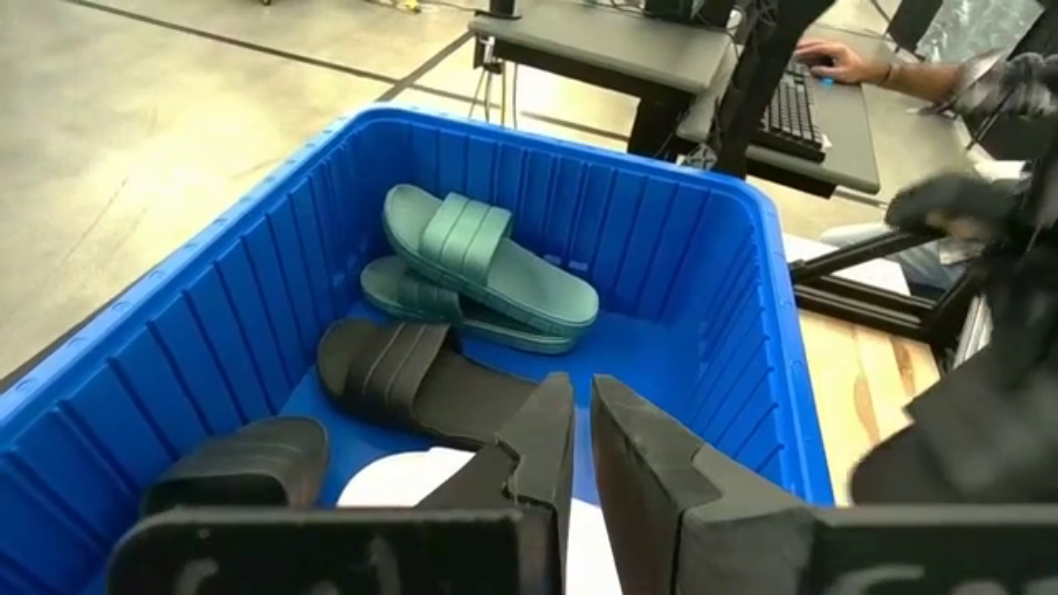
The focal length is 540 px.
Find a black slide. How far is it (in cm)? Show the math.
Pixel: (402, 380)
Opposite edges: (408, 429), (439, 325)
Size in the image = √((439 − 408)² + (429 − 325)²) = 109 px
Physical size ≈ 10.3 cm
Distance from the camera = focal length × physical size / size in the image = 540 × 10.3 / 109 = 51.0 cm
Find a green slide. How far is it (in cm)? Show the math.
Pixel: (450, 232)
Opposite edges: (383, 206), (598, 306)
Size in the image = √((598 − 383)² + (306 − 206)²) = 237 px
Physical size ≈ 25.2 cm
Distance from the camera = focal length × physical size / size in the image = 540 × 25.2 / 237 = 57.4 cm
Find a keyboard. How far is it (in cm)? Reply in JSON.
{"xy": [787, 133], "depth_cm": 89.9}
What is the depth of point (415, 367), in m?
0.487
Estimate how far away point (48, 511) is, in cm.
29.1
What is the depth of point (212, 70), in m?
2.692
